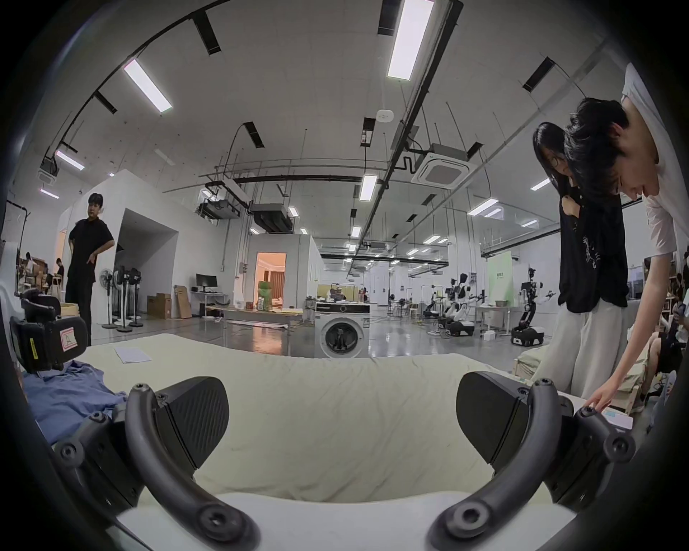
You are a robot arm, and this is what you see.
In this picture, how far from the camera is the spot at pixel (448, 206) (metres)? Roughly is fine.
~6.9 metres
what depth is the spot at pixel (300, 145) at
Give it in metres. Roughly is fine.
~5.2 metres
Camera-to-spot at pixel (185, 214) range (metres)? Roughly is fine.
~4.4 metres
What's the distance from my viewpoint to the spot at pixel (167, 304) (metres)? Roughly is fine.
~3.9 metres
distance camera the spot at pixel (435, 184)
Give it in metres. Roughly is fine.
~3.7 metres
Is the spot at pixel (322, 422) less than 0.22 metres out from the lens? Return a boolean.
False
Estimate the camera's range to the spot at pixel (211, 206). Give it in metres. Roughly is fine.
~5.3 metres
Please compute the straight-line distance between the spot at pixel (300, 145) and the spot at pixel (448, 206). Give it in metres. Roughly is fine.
~5.7 metres
